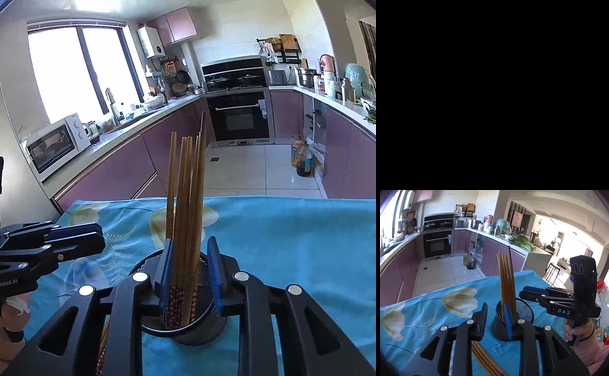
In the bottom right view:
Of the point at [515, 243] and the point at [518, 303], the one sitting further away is the point at [515, 243].
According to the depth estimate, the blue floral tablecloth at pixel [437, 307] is 22.8 cm from the camera.
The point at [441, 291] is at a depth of 27.6 cm.
